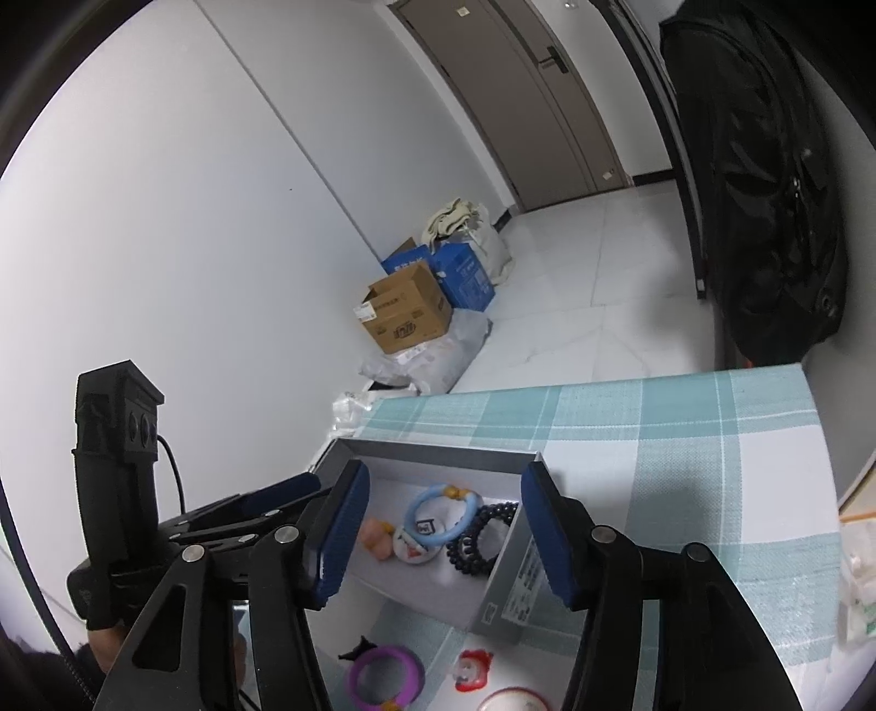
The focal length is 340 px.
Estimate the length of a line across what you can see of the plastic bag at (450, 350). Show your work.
Physical span ≈ 40.3 cm
Edge pixels: (388, 384), (488, 330)
Span in the image = √((488 − 388)² + (384 − 330)²) = 114 px
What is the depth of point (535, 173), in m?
1.985
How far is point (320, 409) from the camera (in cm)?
107.9
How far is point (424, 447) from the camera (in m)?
0.216
